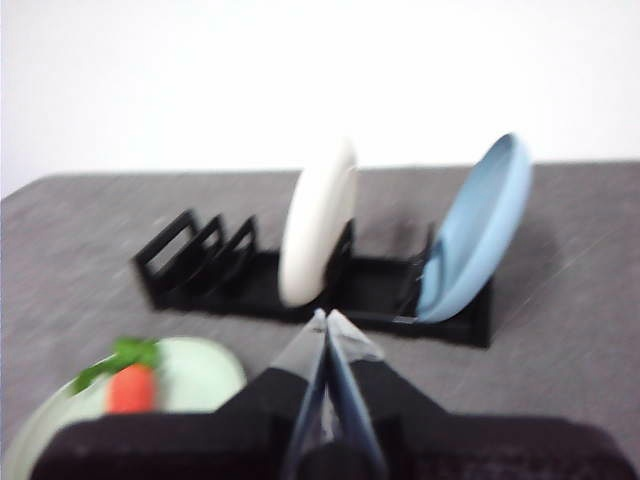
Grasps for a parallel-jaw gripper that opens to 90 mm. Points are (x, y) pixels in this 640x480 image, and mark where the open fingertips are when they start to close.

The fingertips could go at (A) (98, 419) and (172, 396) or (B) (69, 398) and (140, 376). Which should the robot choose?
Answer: A

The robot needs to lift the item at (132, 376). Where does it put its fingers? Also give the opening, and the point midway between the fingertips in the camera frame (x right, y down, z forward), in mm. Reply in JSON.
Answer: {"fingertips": [[98, 399], [179, 383]], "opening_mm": 79, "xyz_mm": [-186, 151, 445]}

